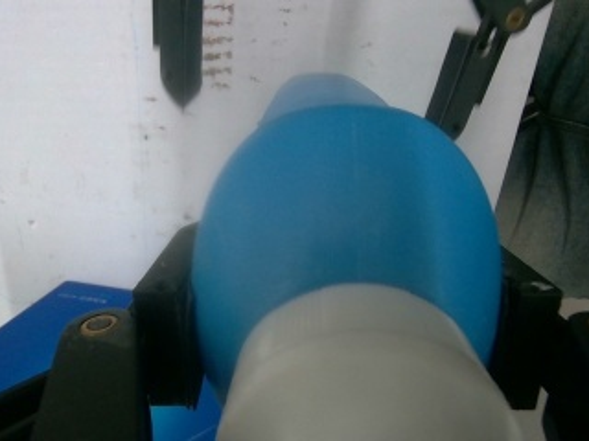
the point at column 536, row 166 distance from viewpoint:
45 cm
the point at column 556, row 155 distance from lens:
43 cm
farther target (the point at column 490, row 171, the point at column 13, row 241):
the point at column 13, row 241
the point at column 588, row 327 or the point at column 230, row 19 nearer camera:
the point at column 588, row 327
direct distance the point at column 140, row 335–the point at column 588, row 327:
8 cm
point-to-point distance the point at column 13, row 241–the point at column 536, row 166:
55 cm
